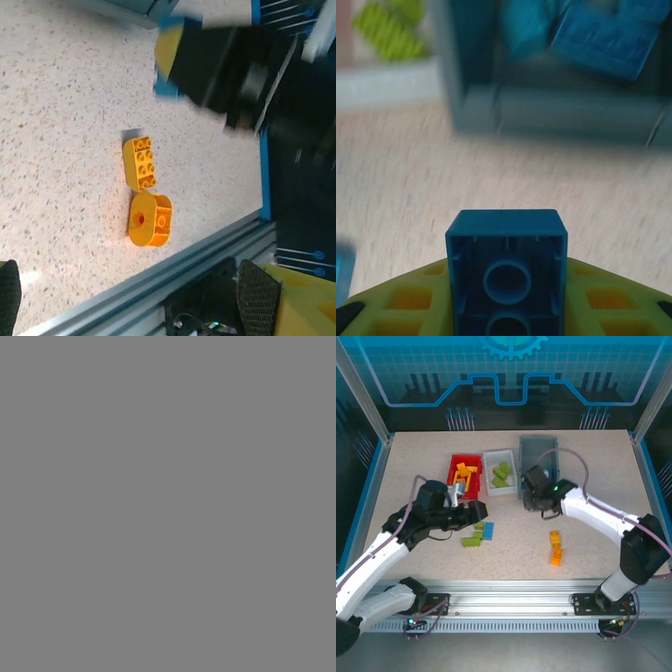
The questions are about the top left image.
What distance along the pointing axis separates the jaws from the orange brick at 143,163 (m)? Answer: It's 0.288 m.
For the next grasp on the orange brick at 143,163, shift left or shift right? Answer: Right, no doubt.
